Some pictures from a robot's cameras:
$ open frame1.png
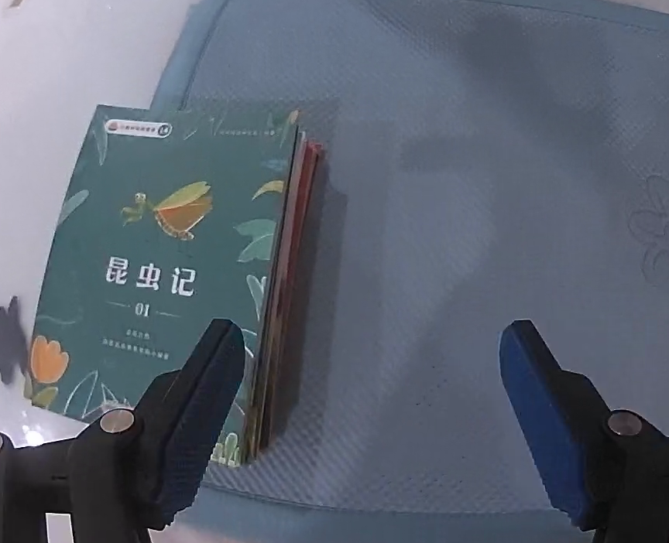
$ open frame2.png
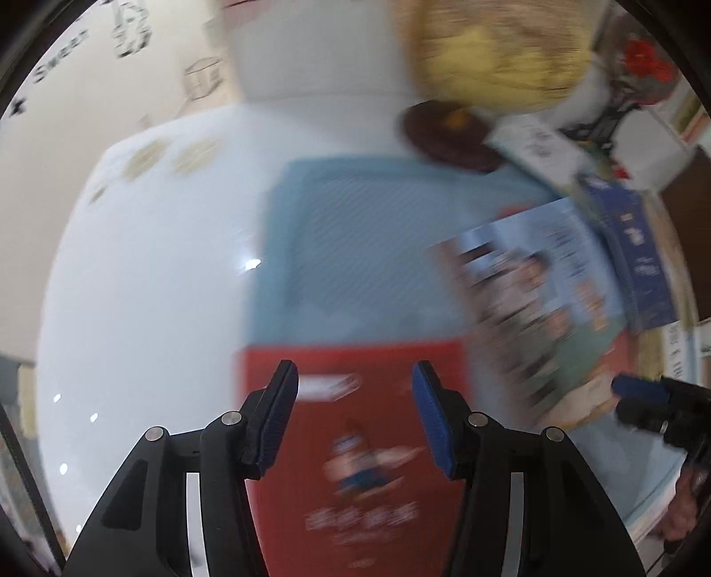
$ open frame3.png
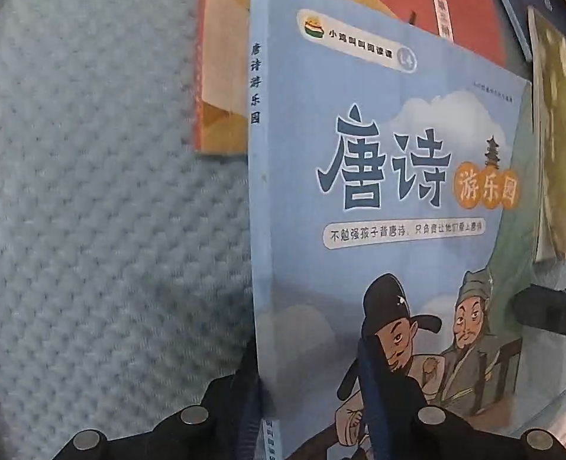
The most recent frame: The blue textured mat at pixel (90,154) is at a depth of 88 mm.
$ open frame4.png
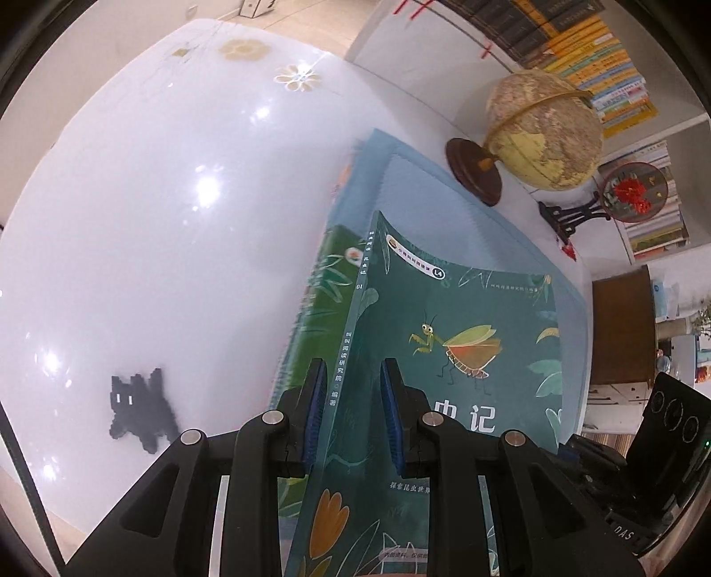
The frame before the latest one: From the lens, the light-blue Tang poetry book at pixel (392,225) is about 125 mm away.
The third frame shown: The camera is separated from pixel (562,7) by 191 mm.
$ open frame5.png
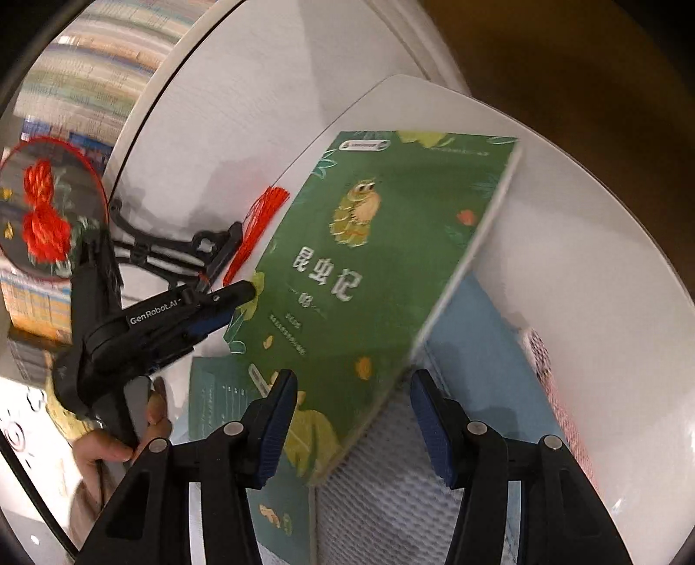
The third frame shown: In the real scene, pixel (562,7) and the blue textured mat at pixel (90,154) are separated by 338 mm, point to point.
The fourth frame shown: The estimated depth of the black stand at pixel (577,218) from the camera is 467 mm.
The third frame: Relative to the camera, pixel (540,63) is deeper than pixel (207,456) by 107 mm.
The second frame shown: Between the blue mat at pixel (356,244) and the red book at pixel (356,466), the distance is 169 mm.
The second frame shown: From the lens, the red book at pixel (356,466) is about 164 mm away.
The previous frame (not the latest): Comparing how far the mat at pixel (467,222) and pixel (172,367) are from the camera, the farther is the mat at pixel (467,222).
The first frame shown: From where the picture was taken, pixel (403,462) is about 287 mm away.
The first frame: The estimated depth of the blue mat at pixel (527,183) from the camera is 323 mm.
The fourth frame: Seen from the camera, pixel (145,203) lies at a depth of 193 mm.
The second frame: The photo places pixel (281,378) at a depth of 99 mm.
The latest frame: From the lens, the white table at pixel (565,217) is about 87 mm away.
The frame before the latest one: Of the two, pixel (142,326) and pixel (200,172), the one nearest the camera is pixel (142,326).
